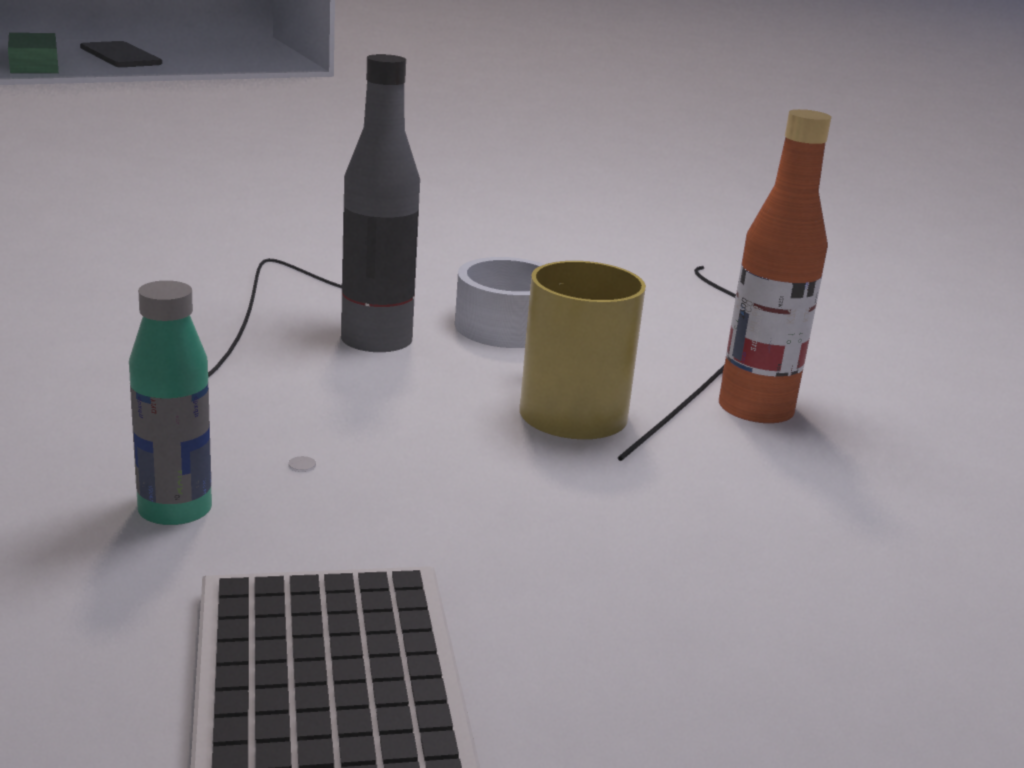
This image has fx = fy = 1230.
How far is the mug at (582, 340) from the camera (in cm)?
93.3
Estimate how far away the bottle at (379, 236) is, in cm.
97.3
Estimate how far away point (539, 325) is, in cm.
87.2
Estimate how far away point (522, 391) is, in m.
0.913
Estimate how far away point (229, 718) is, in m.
0.575
